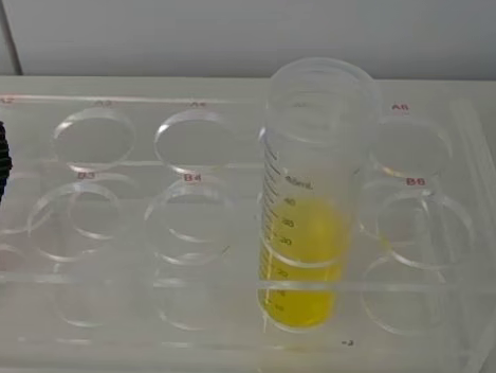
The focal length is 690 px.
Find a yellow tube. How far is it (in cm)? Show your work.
Pixel: (305, 249)
Edge pixels: (263, 186), (356, 202)
Span in the image = sqrt((356 - 263)**2 + (202 - 186)**2) = 94 px
True span ~ 2.6 cm
Depth = focal length * true span / span in the image = 690 * 2.6 / 94 = 19.1 cm
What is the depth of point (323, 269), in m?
0.209
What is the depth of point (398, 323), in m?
0.253
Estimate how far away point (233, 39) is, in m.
0.368
